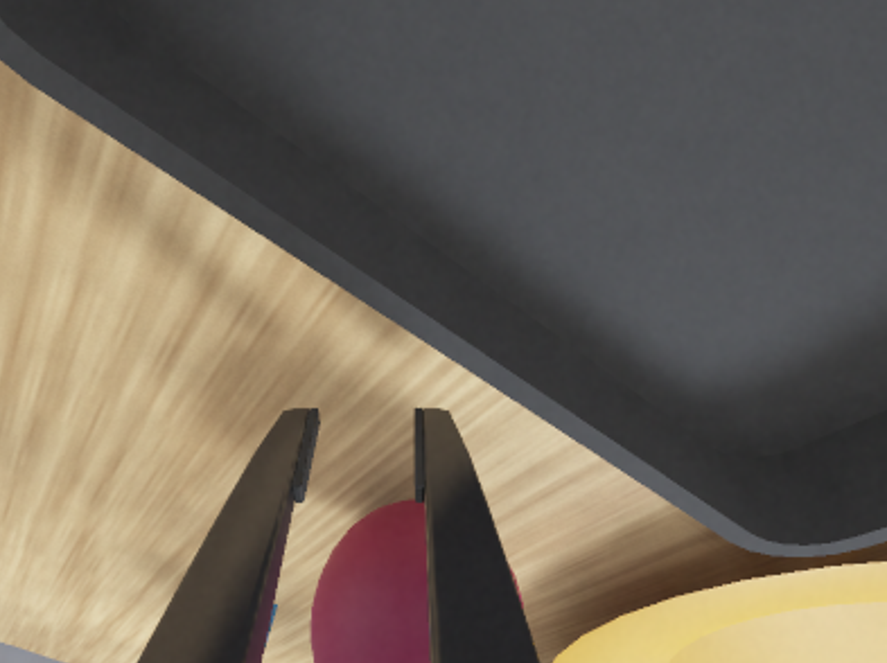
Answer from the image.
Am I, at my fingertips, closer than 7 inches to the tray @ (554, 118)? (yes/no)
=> yes
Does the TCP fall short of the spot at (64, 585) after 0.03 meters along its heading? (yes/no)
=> yes
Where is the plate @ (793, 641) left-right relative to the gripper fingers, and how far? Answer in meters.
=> 0.141 meters to the right
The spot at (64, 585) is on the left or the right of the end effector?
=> left
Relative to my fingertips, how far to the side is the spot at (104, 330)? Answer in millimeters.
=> 68 millimeters to the left
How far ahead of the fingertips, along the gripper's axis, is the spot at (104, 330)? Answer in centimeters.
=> ~1.9 centimeters
